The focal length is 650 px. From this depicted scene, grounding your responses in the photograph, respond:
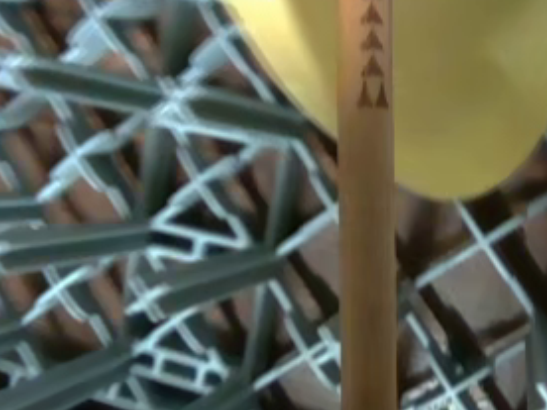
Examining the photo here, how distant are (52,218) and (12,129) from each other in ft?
0.139

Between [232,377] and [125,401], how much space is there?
50 mm

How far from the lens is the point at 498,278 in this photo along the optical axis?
0.221 metres

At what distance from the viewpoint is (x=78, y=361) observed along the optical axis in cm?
24.8

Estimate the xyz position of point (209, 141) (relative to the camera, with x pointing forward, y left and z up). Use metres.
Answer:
(0.258, 0.024, 0.024)

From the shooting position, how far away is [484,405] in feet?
0.743

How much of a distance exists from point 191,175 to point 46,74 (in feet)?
0.234

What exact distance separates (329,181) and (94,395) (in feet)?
0.391

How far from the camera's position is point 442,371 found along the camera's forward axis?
21.5 centimetres

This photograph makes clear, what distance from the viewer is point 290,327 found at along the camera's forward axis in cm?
23.5

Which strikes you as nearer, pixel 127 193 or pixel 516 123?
pixel 516 123

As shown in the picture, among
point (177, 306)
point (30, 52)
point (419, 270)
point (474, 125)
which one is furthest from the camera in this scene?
point (30, 52)

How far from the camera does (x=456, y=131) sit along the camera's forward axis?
145mm

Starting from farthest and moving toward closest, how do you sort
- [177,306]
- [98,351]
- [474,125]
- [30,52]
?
[30,52], [98,351], [177,306], [474,125]

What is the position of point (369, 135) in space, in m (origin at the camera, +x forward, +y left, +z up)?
(0.084, -0.013, 0.009)

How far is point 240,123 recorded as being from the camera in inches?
9.14

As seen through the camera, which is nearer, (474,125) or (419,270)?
(474,125)

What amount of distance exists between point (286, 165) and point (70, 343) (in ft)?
0.407

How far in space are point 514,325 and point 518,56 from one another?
0.105m

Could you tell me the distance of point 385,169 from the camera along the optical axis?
0.277ft

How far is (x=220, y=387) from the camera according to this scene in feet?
0.784

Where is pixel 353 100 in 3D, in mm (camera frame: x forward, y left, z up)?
(84, -11, 14)
